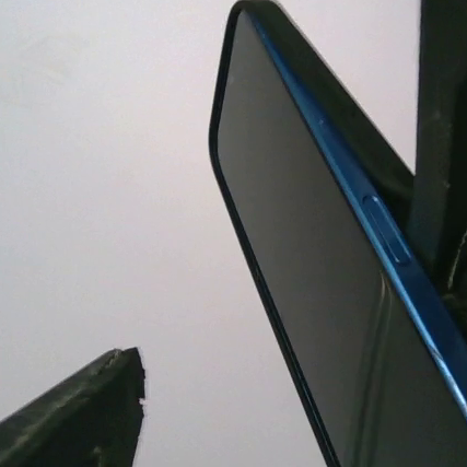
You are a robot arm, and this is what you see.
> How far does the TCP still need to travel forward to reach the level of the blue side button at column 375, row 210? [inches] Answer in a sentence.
The gripper's remaining advance to be level with the blue side button at column 375, row 210 is 0.6 in.
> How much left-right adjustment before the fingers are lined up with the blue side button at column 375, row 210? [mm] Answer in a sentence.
With respect to the gripper tips, the lateral displacement of the blue side button at column 375, row 210 is 13 mm to the right.
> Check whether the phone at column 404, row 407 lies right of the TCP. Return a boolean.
true
